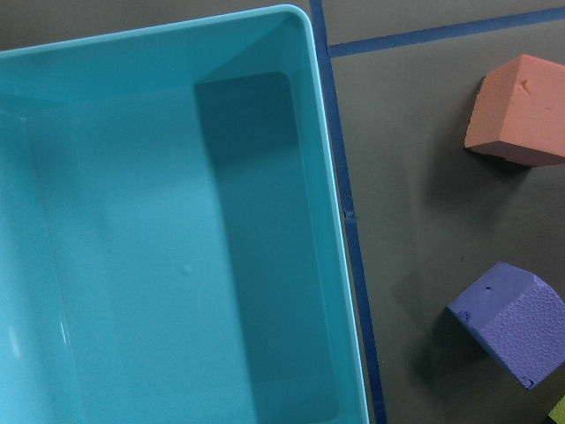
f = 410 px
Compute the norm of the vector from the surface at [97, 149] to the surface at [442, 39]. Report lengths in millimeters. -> ~297 mm
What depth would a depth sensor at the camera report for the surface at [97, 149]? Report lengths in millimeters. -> ~339 mm
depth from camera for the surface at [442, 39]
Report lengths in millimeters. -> ~333 mm
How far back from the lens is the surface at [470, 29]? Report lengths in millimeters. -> ~333 mm
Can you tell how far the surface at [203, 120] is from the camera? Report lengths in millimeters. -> ~337 mm
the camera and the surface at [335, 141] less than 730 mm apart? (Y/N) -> Y
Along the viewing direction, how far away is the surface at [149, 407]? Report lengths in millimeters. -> ~358 mm
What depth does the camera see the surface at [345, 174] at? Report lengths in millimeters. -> ~343 mm
